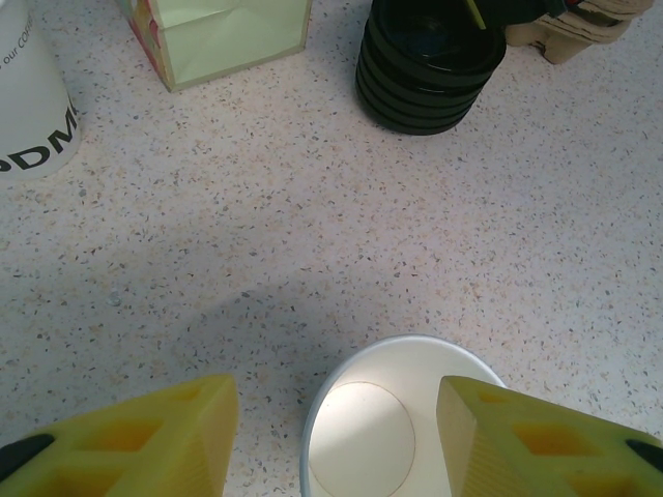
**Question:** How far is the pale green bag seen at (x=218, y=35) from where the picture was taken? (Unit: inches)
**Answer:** Roughly 10.2 in.

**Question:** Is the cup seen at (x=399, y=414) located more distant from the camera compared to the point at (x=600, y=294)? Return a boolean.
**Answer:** false

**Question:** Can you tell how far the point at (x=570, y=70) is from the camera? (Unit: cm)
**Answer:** Looks like 36.8 cm.

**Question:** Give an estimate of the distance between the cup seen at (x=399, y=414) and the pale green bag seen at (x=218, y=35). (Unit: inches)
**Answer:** I get 10.3 in.

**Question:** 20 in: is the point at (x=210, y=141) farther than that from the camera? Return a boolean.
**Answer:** false

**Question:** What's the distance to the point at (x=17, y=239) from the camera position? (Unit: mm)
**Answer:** It's 228 mm away.

